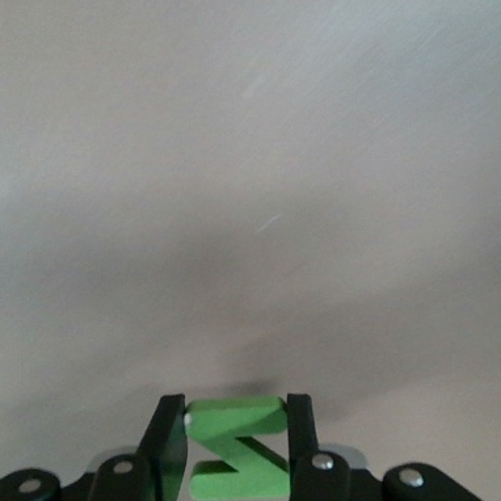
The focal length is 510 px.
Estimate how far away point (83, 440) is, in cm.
18.5
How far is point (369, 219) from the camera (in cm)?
17.3
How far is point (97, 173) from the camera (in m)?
0.169
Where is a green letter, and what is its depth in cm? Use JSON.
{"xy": [235, 451], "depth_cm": 14.9}
